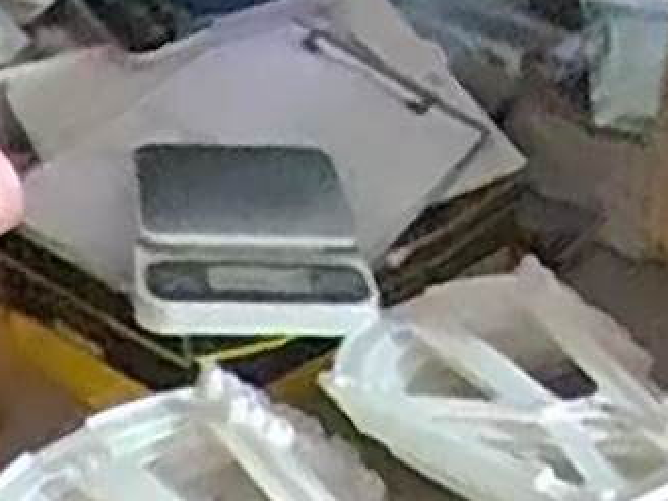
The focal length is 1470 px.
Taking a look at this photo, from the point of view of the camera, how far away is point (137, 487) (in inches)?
31.93

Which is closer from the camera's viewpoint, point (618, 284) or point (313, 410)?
point (313, 410)

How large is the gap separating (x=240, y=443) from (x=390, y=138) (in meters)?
0.352

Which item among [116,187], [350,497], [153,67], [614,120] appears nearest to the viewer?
[350,497]

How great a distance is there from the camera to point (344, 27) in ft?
3.885

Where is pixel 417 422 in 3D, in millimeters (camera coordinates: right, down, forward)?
(50, 104, 886)

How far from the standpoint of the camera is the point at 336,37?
46.34 inches

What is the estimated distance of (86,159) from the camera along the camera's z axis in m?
1.023

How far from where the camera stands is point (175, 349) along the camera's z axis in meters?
0.893

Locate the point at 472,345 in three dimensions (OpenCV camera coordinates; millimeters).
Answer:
(88, 61, 937)

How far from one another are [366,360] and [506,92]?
0.475 meters

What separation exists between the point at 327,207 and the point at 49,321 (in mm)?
195

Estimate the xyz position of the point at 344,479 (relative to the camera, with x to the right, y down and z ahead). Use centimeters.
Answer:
(0.6, 13.7, 88.3)

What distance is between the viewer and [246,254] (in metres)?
0.913

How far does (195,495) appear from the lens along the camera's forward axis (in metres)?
0.883

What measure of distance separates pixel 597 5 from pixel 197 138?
486 mm

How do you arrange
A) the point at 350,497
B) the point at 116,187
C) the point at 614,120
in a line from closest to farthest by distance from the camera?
the point at 350,497, the point at 116,187, the point at 614,120

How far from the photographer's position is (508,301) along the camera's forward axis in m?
1.001

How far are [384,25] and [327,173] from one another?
213 millimetres

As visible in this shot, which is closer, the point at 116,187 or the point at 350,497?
the point at 350,497

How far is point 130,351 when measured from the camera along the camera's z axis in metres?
0.922

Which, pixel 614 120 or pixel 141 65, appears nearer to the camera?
pixel 141 65

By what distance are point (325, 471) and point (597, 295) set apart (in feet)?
1.653
